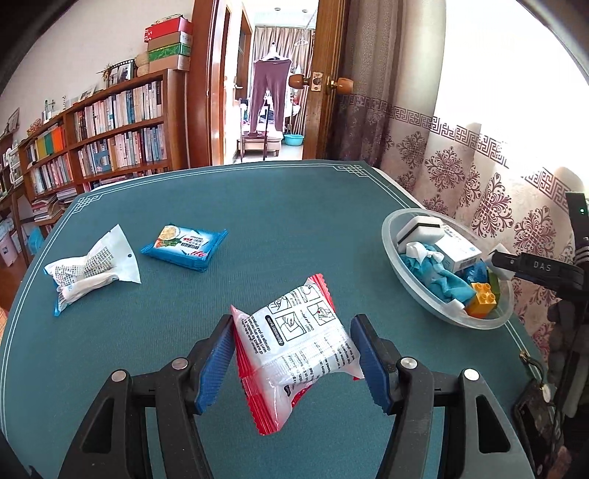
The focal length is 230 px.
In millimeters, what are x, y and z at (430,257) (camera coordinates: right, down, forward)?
(156, -3, 231)

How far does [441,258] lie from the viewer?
227 millimetres

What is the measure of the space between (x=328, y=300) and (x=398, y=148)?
0.78 metres

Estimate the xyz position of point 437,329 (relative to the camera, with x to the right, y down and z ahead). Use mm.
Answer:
(155, 77, 205)

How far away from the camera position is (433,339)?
196mm

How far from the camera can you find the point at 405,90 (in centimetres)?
53.8

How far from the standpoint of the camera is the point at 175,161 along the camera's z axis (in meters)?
1.02

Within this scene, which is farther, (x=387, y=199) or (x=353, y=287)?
(x=387, y=199)

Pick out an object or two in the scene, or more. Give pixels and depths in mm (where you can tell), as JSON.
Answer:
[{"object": "crumpled white bag", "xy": [90, 273]}, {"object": "teal table", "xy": [279, 221], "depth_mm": 322}, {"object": "clear bowl", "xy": [412, 280]}, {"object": "blue packet", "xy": [183, 248], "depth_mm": 233}]

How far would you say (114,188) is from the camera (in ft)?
1.25

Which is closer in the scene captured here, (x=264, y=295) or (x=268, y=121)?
(x=264, y=295)

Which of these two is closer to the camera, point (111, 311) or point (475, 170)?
point (111, 311)

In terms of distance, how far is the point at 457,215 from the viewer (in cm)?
47.5

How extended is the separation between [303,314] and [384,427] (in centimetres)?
13.0

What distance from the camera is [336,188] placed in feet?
1.39

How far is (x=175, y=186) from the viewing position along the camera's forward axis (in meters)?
0.38

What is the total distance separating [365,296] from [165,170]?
127.5cm

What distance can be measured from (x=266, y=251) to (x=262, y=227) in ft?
0.16
